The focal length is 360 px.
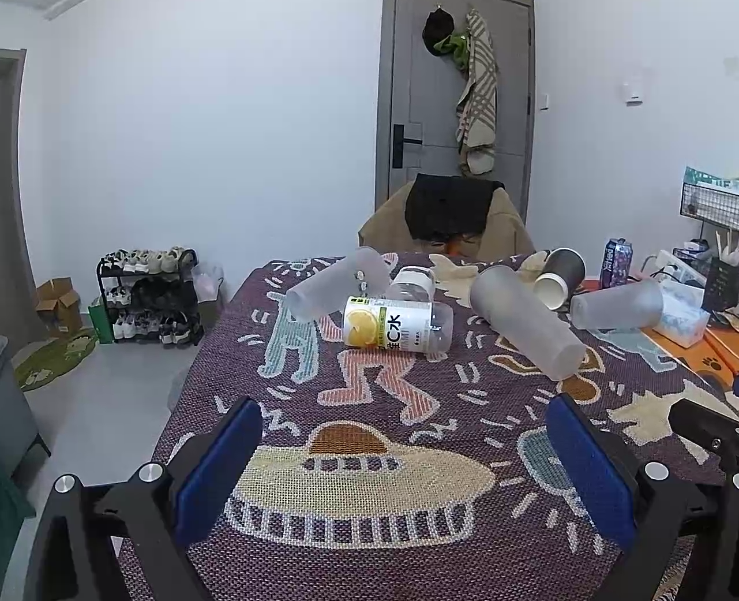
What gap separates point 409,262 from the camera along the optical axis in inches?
26.84

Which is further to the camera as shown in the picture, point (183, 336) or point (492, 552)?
point (183, 336)

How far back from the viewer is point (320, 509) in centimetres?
23.5

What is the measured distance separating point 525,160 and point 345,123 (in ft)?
3.42

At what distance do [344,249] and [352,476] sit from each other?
1.75 meters

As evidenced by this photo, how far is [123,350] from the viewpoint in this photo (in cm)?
175.8

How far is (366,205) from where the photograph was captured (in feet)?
6.13

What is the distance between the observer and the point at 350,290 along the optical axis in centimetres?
54.0

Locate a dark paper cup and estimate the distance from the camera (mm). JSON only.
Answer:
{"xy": [561, 275], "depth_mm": 548}

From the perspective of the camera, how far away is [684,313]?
418 mm

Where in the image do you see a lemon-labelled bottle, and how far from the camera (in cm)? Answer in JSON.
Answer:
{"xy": [397, 327], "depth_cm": 41.4}

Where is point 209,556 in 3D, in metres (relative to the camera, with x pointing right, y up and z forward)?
(-0.116, -0.176, 0.181)

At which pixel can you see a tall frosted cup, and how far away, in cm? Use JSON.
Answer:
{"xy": [526, 321], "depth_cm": 40.9}

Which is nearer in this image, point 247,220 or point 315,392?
point 315,392

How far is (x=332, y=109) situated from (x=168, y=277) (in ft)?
4.09

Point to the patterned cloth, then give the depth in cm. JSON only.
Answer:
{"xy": [402, 564], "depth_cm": 18.9}

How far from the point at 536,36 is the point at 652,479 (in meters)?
2.30

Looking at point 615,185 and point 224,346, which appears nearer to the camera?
point 224,346

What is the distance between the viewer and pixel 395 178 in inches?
71.39

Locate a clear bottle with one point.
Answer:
[411, 284]

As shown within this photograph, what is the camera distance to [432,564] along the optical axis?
0.19 metres

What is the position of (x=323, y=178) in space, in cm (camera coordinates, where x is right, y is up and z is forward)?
(-24.8, 64.0, 179.2)
